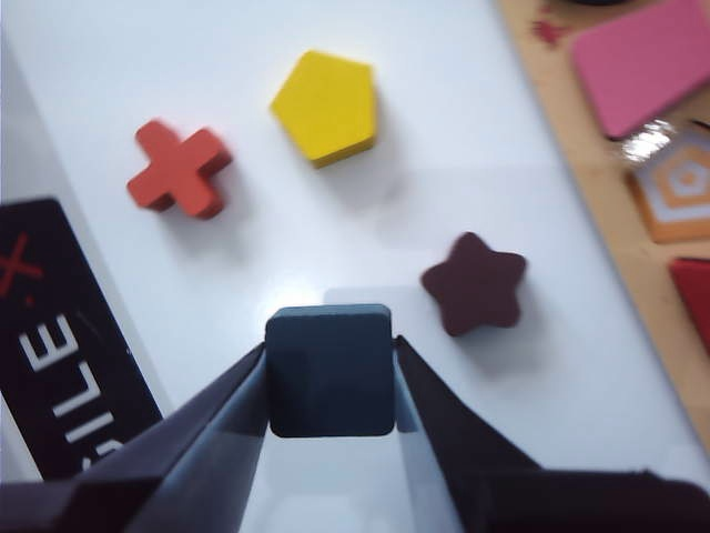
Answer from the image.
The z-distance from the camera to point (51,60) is 0.183 metres.
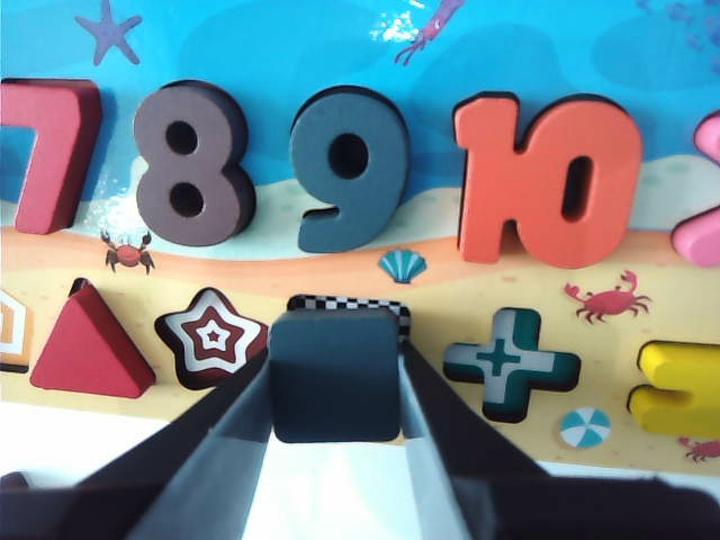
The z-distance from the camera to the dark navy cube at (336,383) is 0.111 metres.
